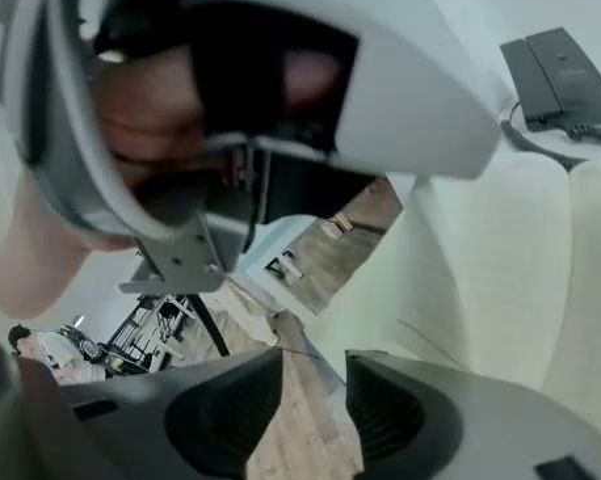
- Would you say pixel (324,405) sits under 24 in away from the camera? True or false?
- False.
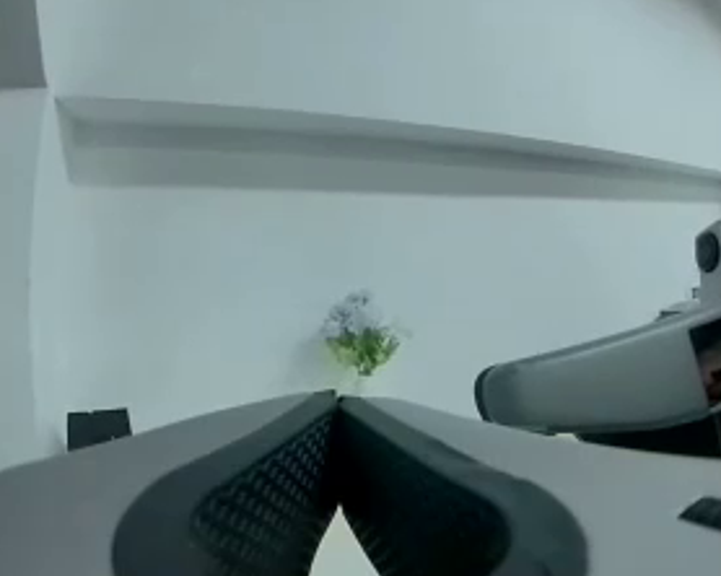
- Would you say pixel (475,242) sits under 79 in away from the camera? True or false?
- True.
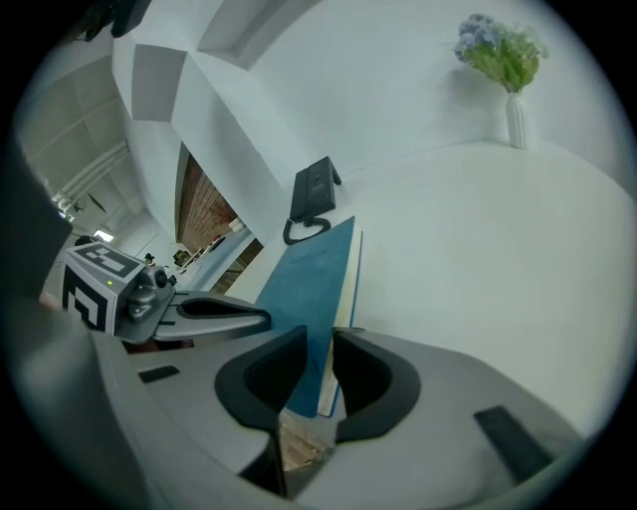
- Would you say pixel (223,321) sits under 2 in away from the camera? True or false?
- False.
